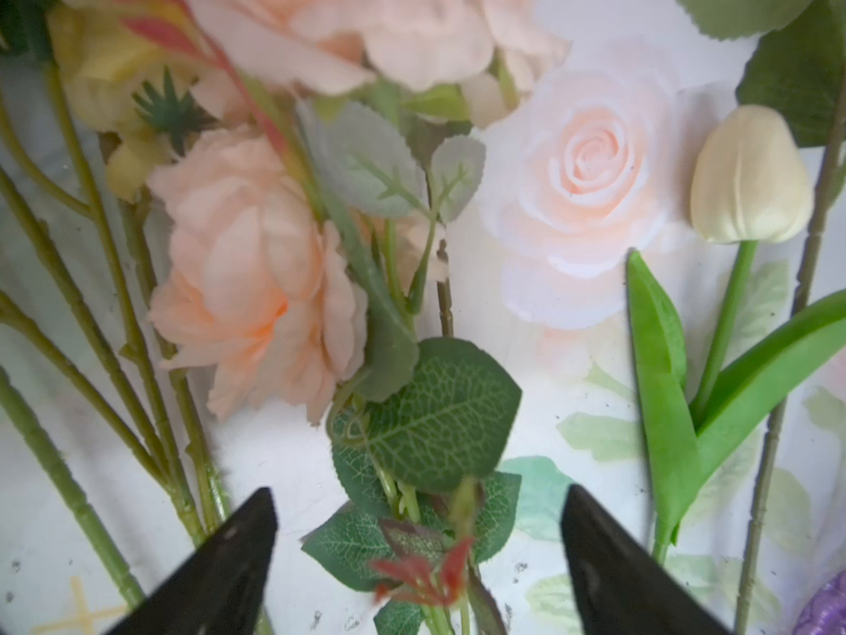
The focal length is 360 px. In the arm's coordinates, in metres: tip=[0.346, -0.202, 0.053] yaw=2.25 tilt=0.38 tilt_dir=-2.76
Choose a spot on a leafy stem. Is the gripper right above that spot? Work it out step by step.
Leafy stem: pixel (421, 441)
Going straight down, the gripper lands at: (410, 434)
Gap right in the picture ≈ -0.003 m
Gap up in the picture ≈ 0.025 m
Picture right, in the arm's axes = (cos(yaw), sin(yaw)) = (cos(2.25), sin(2.25)) = (-0.628, 0.778)
Picture up, in the arm's axes = (-sin(yaw), cos(yaw)) = (-0.778, -0.628)
Move = gap right · picture right + gap up · picture up = -0.003 · (-0.628, 0.778) + 0.025 · (-0.778, -0.628) = (-0.018, -0.018) m
New position = tip + move = (0.346, -0.202) + (-0.018, -0.018) = (0.328, -0.220) m
Distance to move = √((-0.018)² + (-0.018)²) = 0.025 m
Lined up (within 0.02 m)? 0.025 ≥ 0.02, so no
